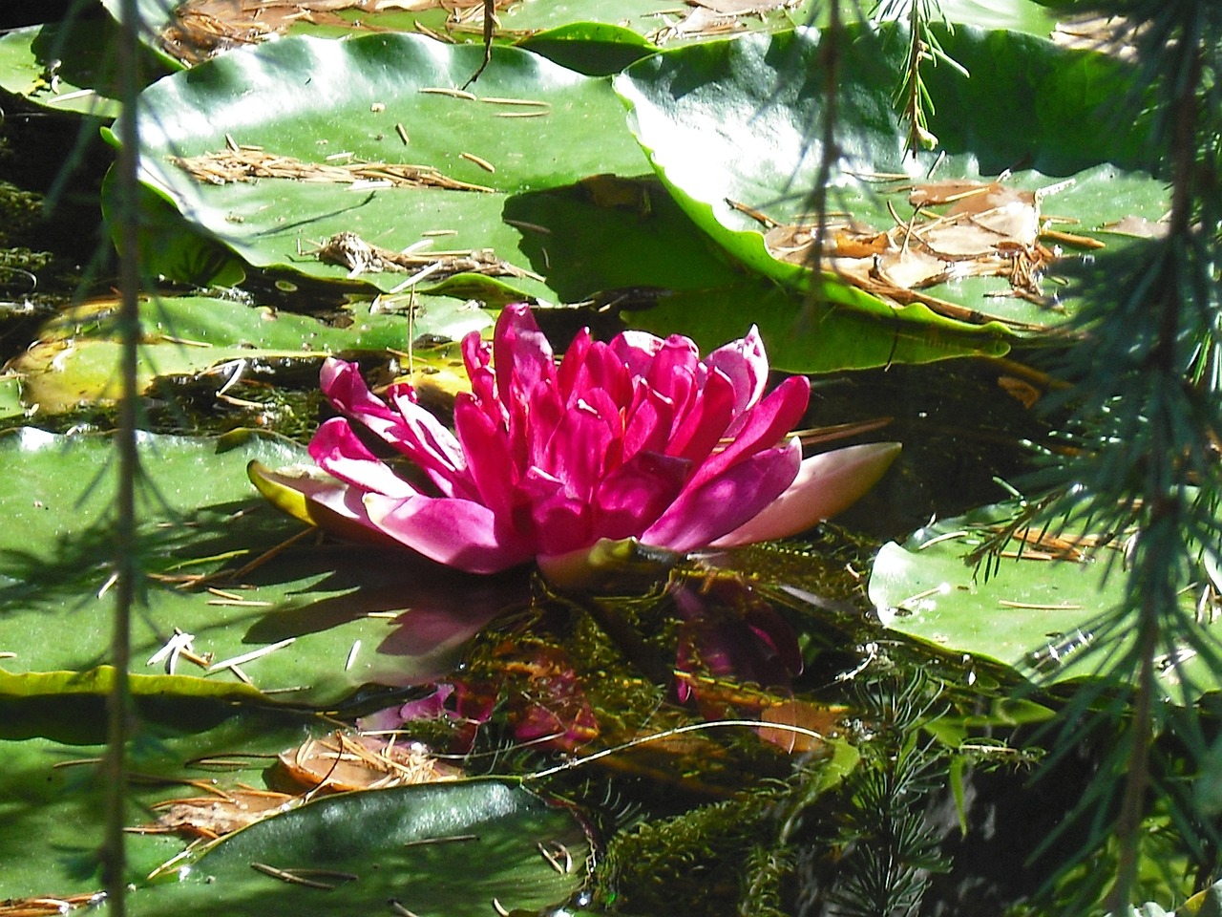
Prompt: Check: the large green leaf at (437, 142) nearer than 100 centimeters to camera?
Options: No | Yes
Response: Yes

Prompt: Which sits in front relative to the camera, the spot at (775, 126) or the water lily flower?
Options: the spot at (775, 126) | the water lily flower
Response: the water lily flower

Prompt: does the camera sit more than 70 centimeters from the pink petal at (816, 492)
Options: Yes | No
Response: No

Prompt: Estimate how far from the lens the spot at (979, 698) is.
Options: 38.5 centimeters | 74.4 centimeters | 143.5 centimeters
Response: 38.5 centimeters

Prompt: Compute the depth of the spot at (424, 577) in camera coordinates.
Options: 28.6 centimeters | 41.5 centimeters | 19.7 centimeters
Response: 41.5 centimeters

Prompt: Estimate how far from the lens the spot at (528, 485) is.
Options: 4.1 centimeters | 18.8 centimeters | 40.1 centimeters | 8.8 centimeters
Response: 40.1 centimeters

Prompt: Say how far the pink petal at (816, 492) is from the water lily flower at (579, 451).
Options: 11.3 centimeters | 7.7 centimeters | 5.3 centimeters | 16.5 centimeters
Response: 5.3 centimeters

